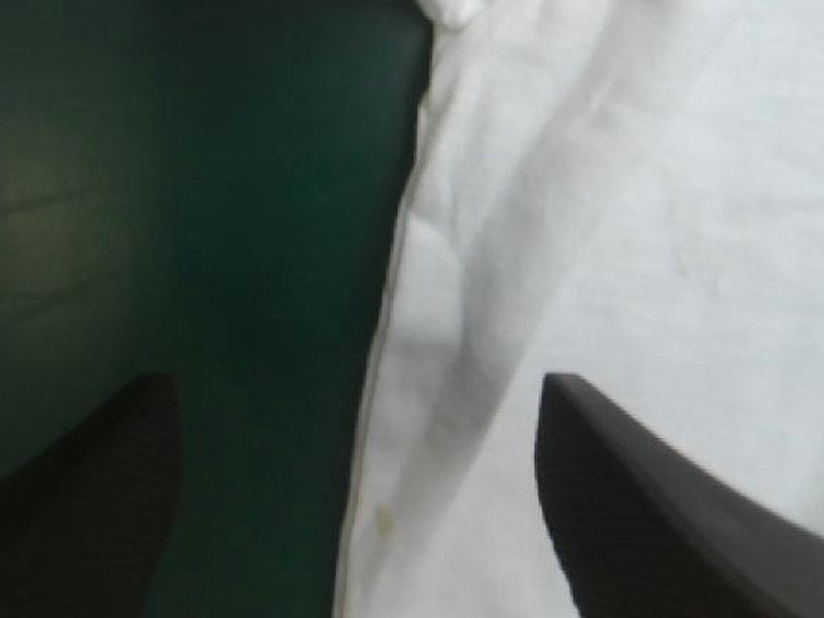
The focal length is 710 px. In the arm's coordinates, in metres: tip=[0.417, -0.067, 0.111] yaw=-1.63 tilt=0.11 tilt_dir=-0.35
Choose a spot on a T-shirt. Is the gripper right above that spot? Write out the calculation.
T-shirt: pixel (621, 215)
Where the gripper would land: (359, 350)
Error right in the picture: about 0.053 m
Error up in the picture: about 0.027 m
Picture right, in the arm's axes = (cos(yaw), sin(yaw)) = (cos(-1.63), sin(-1.63)) = (-0.059, -0.998)
Picture up, in the arm's axes = (-sin(yaw), cos(yaw)) = (0.998, -0.059)
Move = error right * picture right + error up * picture up = 0.053 * (-0.059, -0.998) + 0.027 * (0.998, -0.059) = (0.024, -0.054) m
New position = tip + move = (0.417, -0.067) + (0.024, -0.054) = (0.441, -0.121) m
Distance to move = sqrt(0.024^2 + (-0.054)^2) = 0.059 m
Lined up (within 0.02 m)? 0.059 >= 0.02, so no
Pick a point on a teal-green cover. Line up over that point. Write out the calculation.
Teal-green cover: pixel (120, 215)
Where the gripper would land: (359, 350)
Error right in the picture: about -0.047 m
Error up in the picture: about 0.029 m
Picture right, in the arm's axes = (cos(yaw), sin(yaw)) = (cos(-1.63), sin(-1.63)) = (-0.059, -0.998)
Picture up, in the arm's axes = (-sin(yaw), cos(yaw)) = (0.998, -0.059)
Move = error right * picture right + error up * picture up = -0.047 * (-0.059, -0.998) + 0.029 * (0.998, -0.059) = (0.032, 0.045) m
New position = tip + move = (0.417, -0.067) + (0.032, 0.045) = (0.449, -0.022) m
Distance to move = sqrt(0.032^2 + 0.045^2) = 0.055 m
Lined up already (within 0.02 m)? 0.055 >= 0.02, so no
